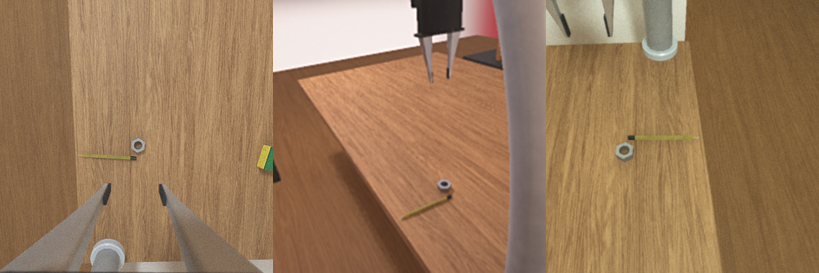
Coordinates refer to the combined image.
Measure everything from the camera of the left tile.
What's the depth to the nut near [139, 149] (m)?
0.419 metres.

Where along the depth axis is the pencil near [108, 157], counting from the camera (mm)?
427 millimetres.

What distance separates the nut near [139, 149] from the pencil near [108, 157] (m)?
0.081 metres.

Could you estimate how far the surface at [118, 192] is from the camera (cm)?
44.8 centimetres.

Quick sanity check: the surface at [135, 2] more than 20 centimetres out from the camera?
Yes.

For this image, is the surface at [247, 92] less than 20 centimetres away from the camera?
No.

